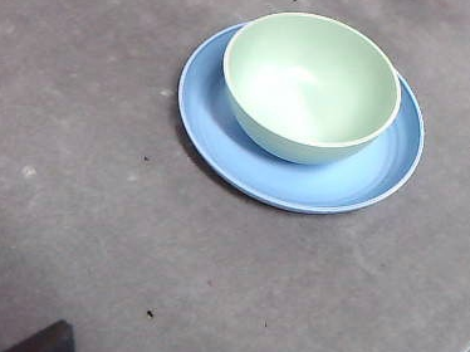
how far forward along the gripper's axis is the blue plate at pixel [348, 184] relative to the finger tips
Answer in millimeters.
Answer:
About 312 millimetres.
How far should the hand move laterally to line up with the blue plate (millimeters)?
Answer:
47 millimetres right.
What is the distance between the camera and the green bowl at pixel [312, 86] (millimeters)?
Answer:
About 485 millimetres.
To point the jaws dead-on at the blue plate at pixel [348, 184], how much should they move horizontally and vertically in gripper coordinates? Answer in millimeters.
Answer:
47 millimetres right, then 74 millimetres down.
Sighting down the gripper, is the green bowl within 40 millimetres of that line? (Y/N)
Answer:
Y.
